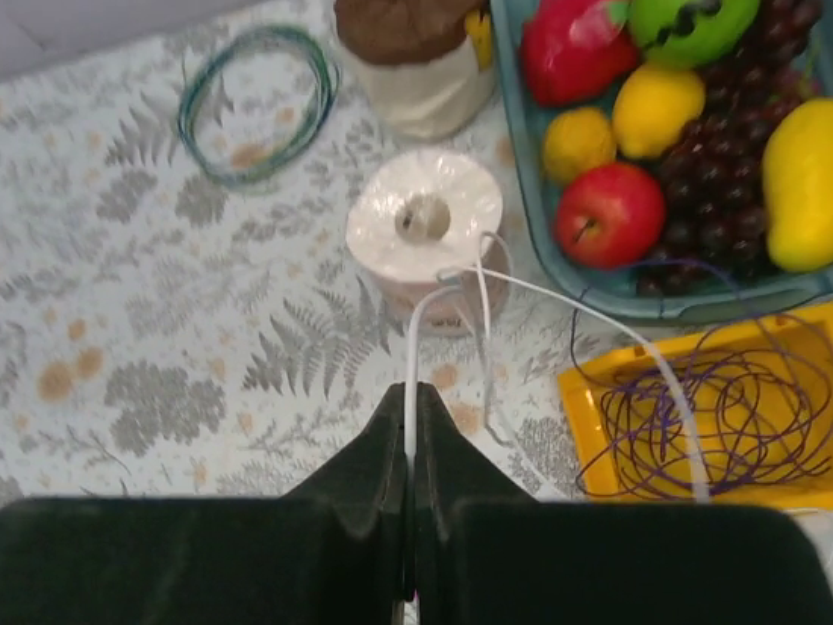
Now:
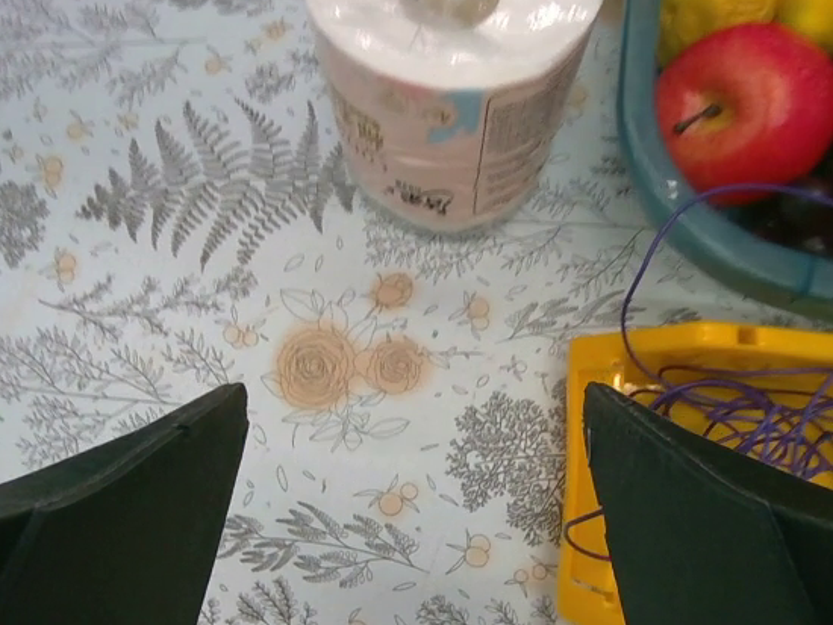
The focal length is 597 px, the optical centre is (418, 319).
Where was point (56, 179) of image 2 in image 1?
[222, 371]
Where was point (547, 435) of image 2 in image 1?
[564, 435]
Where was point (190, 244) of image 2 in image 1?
[314, 386]
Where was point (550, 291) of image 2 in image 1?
[539, 347]
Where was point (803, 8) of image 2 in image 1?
[627, 141]
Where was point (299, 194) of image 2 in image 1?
[369, 335]
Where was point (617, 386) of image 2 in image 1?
[587, 396]
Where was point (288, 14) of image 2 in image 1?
[326, 225]
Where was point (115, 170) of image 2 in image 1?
[255, 354]
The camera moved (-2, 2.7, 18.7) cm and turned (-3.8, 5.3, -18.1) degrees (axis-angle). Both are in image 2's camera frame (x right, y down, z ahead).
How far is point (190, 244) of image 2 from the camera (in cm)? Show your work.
In image 1: (314, 386)
Lens distortion: small
With the camera's turn undone = (314, 386) rotated by (3.8, -5.3, 18.1) degrees = (247, 303)
Parallax in y = 303 − 244 = 59 px
Pixels from centre = 303 − 319 = -16 px
Depth = (focal length × move down − pixels from centre × move ahead) / parallax = (597 × 2.7 − (-16) × 18.7) / 59 = (1611.9 − (-299.2)) / 59 = 1911.1 / 59 = 32.4 cm
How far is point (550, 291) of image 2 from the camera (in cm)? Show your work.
In image 1: (539, 347)
Lens distortion: small
With the camera's turn undone = (539, 347) rotated by (3.8, -5.3, 18.1) degrees = (475, 335)
Parallax in x = 475 − 550 = -75 px
Pixels from centre = 475 − 418 = 57 px
Depth = (focal length × move right − pixels from centre × move ahead) / parallax = (597 × (-2) − 57 × 18.7) / (-75) = (-1194 − 1065.9) / (-75) = -2259.9 / (-75) = 30.1 cm
